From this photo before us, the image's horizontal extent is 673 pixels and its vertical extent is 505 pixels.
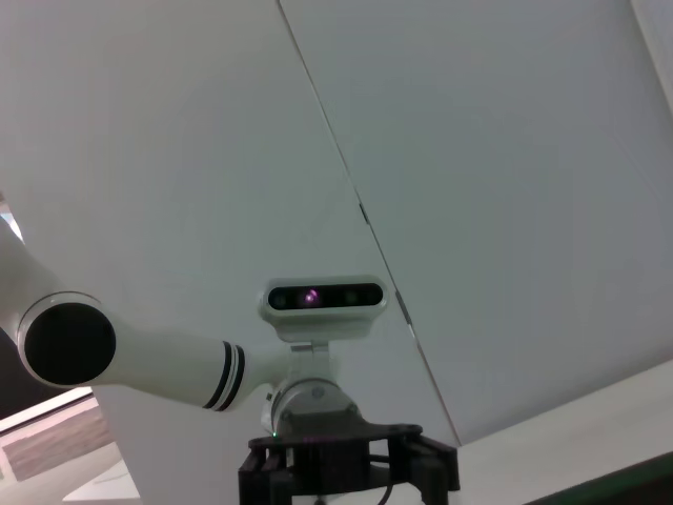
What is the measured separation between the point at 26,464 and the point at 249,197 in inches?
69.43

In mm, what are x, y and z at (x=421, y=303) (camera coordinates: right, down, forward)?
(99, 63, 814)

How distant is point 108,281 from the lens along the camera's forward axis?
790mm

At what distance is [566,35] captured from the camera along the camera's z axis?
80.8 cm

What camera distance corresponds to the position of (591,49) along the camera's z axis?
81.1 centimetres

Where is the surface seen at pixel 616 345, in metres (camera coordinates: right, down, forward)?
(0.351, 0.117, 0.825)

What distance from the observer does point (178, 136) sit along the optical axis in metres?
0.786

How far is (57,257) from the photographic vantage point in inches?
30.91

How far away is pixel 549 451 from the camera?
2.427 feet

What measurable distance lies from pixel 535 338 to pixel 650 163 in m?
0.265

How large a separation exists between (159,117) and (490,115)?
41.1 centimetres

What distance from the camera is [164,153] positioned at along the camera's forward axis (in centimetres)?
78.6

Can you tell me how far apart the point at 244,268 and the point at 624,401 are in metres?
0.495

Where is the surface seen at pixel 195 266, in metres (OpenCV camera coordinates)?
(-0.185, 0.016, 0.796)

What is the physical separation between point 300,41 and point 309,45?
0.041ft

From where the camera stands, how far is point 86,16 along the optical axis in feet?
2.527

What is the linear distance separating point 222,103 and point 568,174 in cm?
44.3

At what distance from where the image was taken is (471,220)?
811 mm
